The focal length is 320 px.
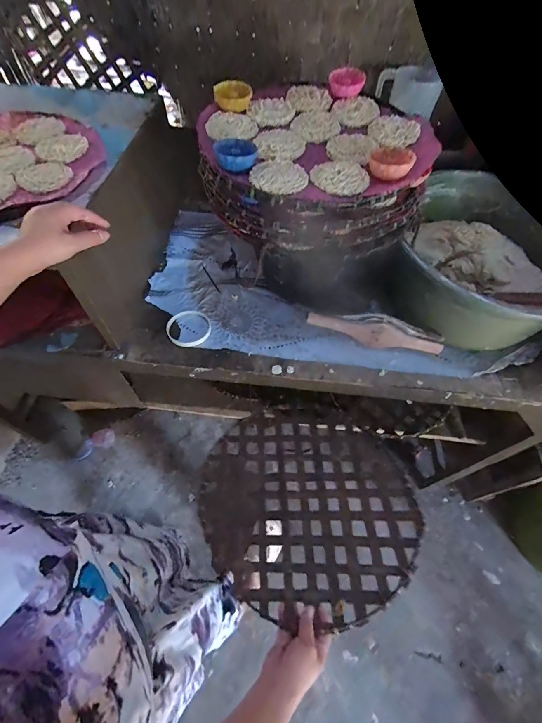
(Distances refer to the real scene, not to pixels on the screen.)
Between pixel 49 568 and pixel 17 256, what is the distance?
0.33 meters

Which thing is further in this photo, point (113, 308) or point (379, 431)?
point (379, 431)

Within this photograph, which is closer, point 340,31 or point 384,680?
point 340,31

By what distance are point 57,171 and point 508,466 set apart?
1420mm

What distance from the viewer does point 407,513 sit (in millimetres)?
568

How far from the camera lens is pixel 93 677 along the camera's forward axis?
0.717ft

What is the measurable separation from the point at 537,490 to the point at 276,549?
1135 mm

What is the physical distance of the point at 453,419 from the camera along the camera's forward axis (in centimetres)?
87.9

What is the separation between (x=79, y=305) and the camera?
2.219 feet

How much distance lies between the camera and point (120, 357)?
64.0 centimetres

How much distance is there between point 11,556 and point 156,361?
0.43 metres

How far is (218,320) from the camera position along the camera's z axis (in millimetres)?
697

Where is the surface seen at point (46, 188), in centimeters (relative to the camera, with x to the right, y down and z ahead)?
(-34.2, -26.3, 49.4)

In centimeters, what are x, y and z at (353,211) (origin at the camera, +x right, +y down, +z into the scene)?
(11.0, -20.0, 43.3)

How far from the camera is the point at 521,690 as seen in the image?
950 mm

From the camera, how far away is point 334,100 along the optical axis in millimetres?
564

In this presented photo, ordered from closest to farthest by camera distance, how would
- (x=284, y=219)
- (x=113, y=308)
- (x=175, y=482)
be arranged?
(x=284, y=219)
(x=113, y=308)
(x=175, y=482)

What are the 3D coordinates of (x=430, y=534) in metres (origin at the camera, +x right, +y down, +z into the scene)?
(0.561, 0.607, 1.139)

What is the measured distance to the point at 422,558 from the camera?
3.624 ft

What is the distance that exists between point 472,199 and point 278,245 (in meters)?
0.56

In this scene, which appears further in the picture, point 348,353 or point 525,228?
point 525,228

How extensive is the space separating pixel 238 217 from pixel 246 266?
28.7 cm

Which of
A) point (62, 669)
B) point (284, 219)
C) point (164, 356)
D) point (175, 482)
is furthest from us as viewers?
point (175, 482)
